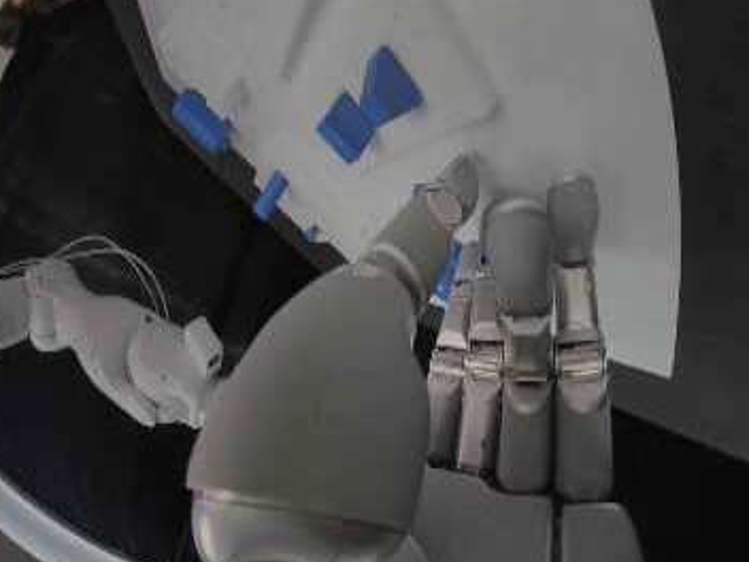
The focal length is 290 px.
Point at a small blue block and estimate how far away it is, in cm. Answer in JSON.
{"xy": [388, 94], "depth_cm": 8.6}
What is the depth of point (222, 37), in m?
0.134
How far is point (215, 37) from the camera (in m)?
0.137
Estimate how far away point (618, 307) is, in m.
0.124
